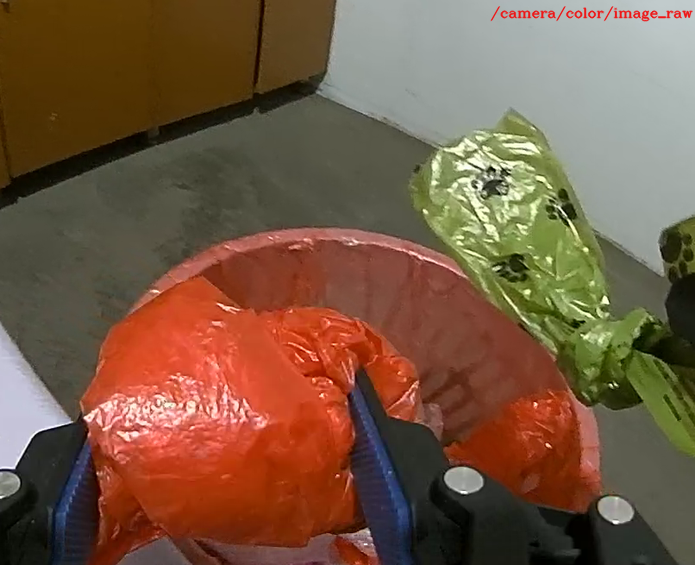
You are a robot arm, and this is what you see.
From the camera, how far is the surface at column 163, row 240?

1.086 meters

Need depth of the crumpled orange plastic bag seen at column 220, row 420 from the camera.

0.093 meters

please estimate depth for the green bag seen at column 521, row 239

0.197 meters

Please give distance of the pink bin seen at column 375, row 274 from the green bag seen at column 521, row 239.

0.196 meters

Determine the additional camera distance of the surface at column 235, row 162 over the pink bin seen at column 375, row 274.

0.990 meters

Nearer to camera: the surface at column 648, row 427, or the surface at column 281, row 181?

The surface at column 648, row 427

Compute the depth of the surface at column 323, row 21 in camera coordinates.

1.607 meters

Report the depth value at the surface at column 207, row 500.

0.089 meters

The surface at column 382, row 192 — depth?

1.397 meters

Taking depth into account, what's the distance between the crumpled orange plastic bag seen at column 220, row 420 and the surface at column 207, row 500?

0.015 meters

